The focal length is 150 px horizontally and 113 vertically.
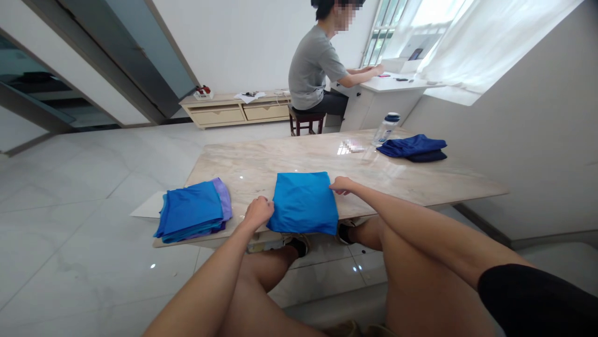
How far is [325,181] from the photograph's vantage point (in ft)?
2.031

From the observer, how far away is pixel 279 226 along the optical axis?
1.516ft

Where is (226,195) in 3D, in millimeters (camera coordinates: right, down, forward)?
(-275, 136, 571)

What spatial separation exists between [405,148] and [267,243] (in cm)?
98.1

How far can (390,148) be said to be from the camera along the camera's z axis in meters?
0.774

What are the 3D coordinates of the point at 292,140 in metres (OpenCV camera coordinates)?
(-0.025, -0.239, 0.920)

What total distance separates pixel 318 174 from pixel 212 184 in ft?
1.436

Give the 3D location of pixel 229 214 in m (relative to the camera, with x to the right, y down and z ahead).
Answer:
(-0.236, 0.213, 0.510)

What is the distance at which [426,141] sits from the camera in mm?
740

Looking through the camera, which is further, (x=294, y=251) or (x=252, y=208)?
(x=294, y=251)

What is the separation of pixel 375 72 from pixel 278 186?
1.217m

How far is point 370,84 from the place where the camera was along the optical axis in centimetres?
96.7

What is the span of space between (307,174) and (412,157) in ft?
1.812

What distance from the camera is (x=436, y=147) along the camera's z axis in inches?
28.31

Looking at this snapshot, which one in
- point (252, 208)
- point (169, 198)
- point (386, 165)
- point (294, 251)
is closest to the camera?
point (252, 208)

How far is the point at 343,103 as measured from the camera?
127.2cm

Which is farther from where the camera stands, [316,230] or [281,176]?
[281,176]

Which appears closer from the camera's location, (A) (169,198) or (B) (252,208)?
(B) (252,208)

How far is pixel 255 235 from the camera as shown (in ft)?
2.502

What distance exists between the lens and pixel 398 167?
0.696 meters

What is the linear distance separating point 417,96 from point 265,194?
1.303 m

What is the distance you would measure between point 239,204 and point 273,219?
0.542 ft

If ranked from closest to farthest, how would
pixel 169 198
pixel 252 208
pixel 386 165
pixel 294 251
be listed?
pixel 252 208, pixel 169 198, pixel 294 251, pixel 386 165
